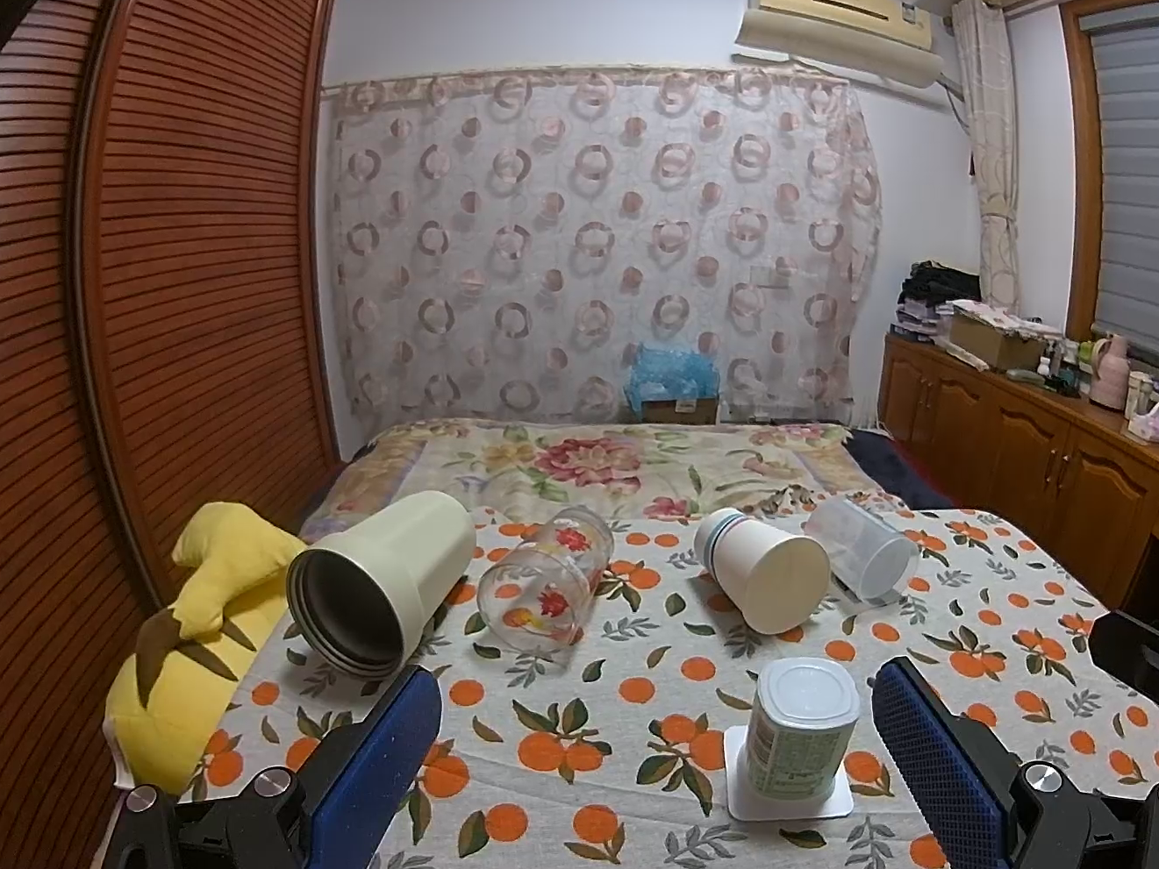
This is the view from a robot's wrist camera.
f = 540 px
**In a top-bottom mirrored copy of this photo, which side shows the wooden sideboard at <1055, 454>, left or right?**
Right

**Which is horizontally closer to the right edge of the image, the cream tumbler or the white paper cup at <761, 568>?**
The white paper cup

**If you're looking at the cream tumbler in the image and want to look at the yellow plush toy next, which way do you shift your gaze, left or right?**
Left

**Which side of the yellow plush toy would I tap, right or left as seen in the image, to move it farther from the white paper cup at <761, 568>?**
Right

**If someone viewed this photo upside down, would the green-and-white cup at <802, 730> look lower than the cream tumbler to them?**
No

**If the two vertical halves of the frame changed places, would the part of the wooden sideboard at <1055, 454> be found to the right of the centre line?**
No

